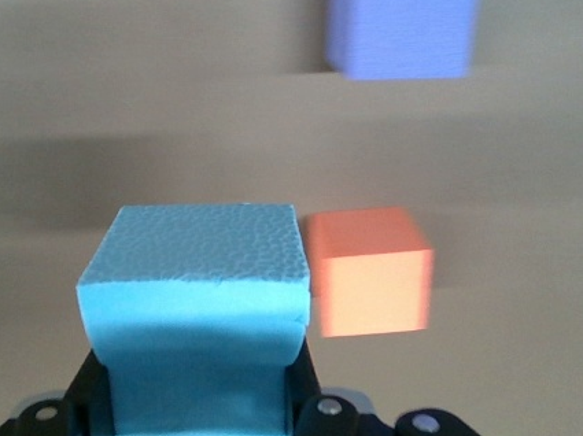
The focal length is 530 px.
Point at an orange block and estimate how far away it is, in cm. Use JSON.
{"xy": [371, 272], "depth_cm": 32.6}
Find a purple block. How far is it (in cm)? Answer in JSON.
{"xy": [402, 17], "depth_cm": 26.2}
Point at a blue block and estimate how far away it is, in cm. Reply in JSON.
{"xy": [195, 289], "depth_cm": 13.0}
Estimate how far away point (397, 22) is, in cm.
26.3
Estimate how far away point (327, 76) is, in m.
0.33
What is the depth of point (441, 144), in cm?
35.3
